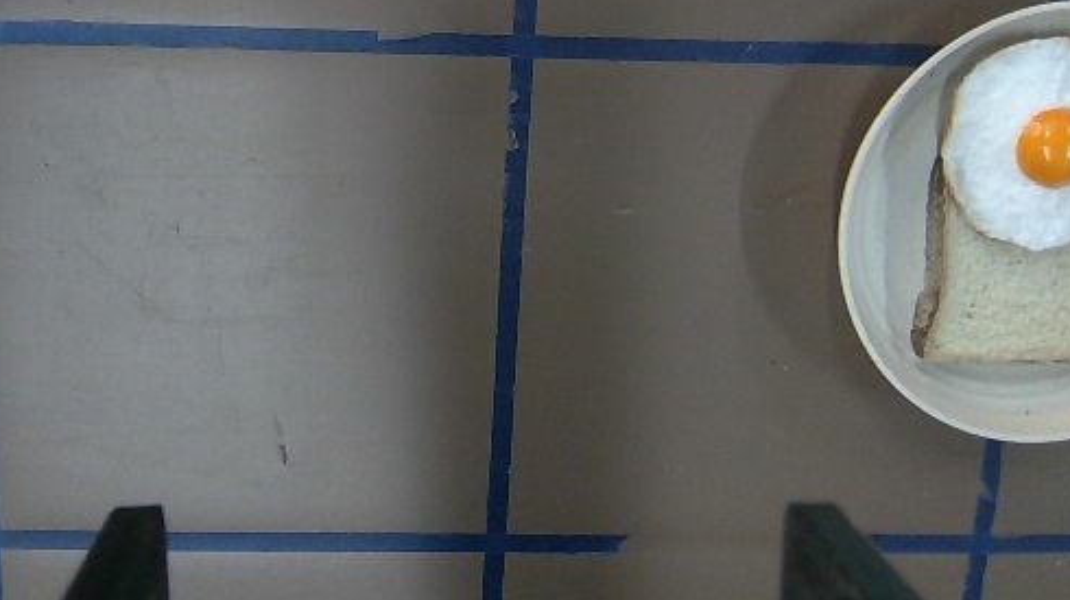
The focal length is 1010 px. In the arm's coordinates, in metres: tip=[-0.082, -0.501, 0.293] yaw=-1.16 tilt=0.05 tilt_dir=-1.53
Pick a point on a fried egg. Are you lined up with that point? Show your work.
Fried egg: pixel (1009, 151)
Spot straight below the gripper: (392, 209)
Gap right in the image ≈ 0.264 m
Gap up in the image ≈ 0.022 m
Image right, in the arm's axes = (cos(yaw), sin(yaw)) = (cos(-1.16), sin(-1.16)) = (0.399, -0.917)
Image up, in the arm's axes = (-sin(yaw), cos(yaw)) = (0.917, 0.399)
Move = gap right × image right + gap up × image up = 0.264 × (0.399, -0.917) + 0.022 × (0.917, 0.399) = (0.126, -0.233) m
Target = tip + move = (-0.082, -0.501) + (0.126, -0.233) = (0.044, -0.734) m
Length of the move = √(0.126² + (-0.233)²) = 0.265 m
Lined up (within 0.02 m)? 0.265 ≥ 0.02, so no
